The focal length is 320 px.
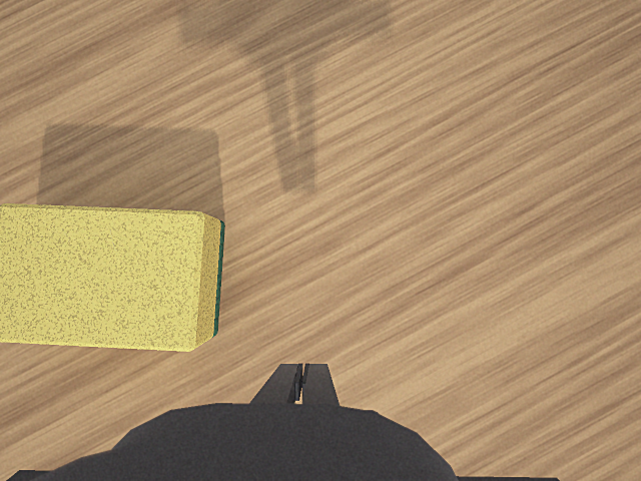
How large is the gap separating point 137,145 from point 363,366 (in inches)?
6.89

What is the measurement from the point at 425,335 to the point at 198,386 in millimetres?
124

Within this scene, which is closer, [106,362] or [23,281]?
[23,281]

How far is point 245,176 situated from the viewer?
0.593ft

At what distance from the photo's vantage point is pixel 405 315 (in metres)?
0.173

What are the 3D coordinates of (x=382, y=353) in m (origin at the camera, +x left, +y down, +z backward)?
(-0.033, 0.060, -0.172)

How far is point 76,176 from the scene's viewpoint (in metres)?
0.183

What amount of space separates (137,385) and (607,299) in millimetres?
255

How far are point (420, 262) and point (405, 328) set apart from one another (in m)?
0.036

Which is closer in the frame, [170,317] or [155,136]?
[170,317]

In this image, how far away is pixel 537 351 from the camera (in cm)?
17.1

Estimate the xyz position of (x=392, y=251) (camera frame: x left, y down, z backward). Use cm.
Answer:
(-3.9, 0.6, -17.6)

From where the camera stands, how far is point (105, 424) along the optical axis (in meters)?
0.172

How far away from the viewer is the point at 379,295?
174 millimetres

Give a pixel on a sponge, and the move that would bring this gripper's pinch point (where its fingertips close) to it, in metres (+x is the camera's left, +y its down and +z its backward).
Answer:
(109, 277), offset (0.088, -0.033, -0.023)

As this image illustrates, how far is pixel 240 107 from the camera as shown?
0.184 meters

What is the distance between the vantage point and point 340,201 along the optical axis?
179mm

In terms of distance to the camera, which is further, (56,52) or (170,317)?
(56,52)
